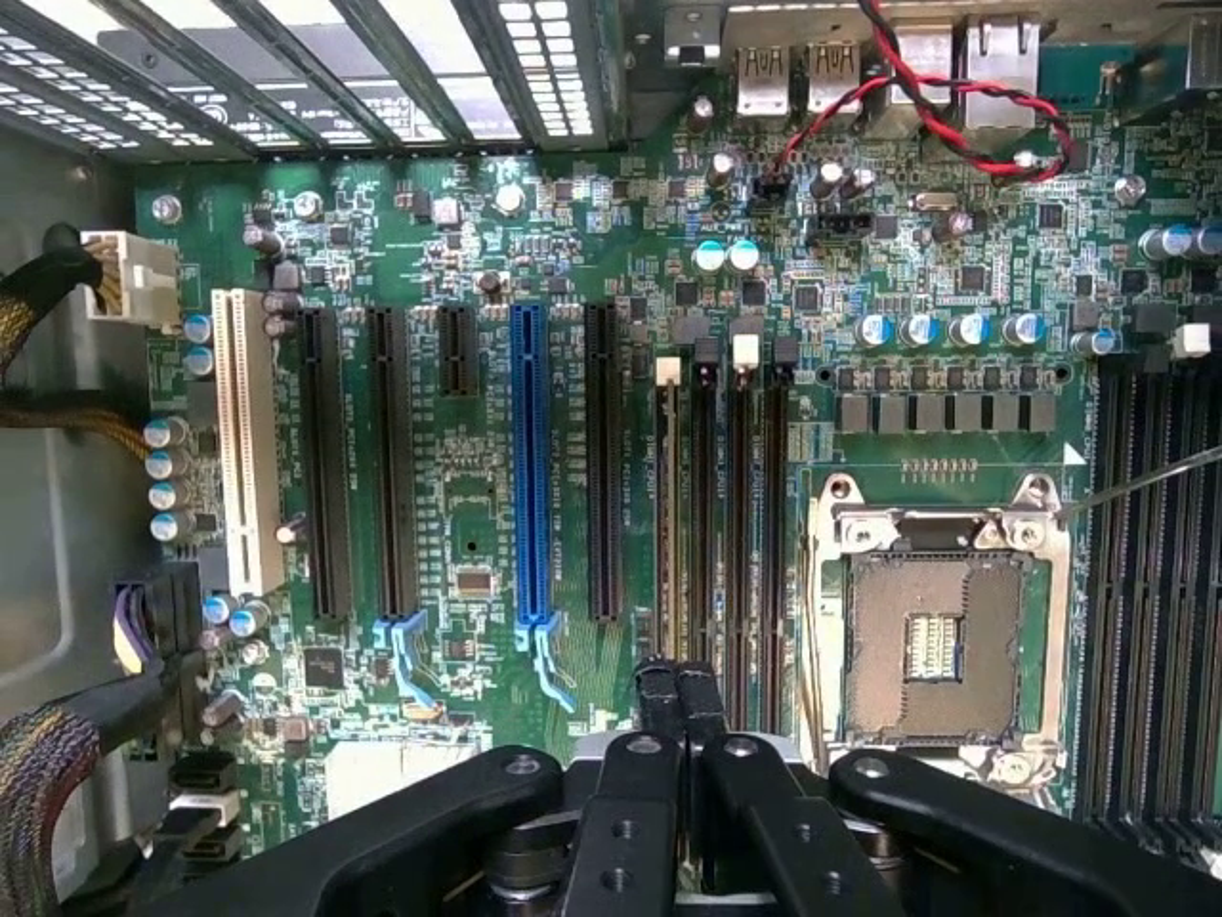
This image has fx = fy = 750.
I'm wondering whether the empty square processor socket located at (928,642) is less wide than 5 inches.
(A) No
(B) Yes
B
Depth to the green motherboard located at (478,495), please.
(A) 9 inches
(B) 18 inches
A
Could you estimate how far the empty square processor socket located at (928,642) is from the camera?
(A) 9 inches
(B) 15 inches
A
